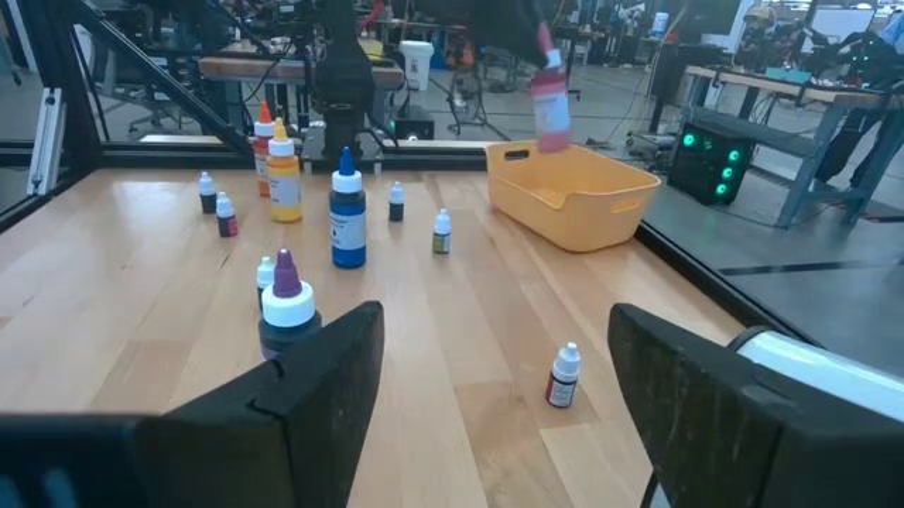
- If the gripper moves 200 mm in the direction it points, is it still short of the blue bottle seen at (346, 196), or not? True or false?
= True
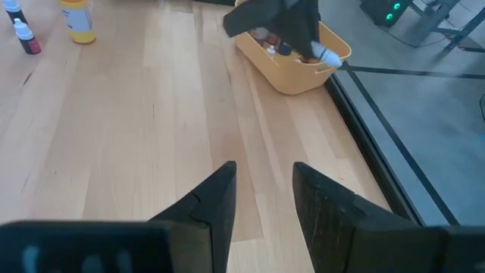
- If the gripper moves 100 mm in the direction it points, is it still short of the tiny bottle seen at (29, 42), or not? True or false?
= True
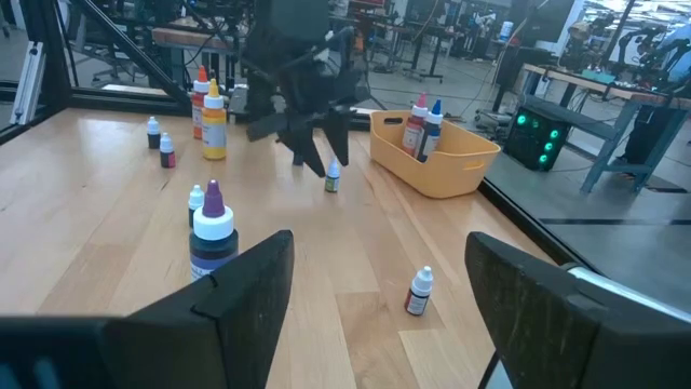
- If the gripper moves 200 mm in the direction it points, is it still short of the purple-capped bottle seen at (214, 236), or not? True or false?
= False
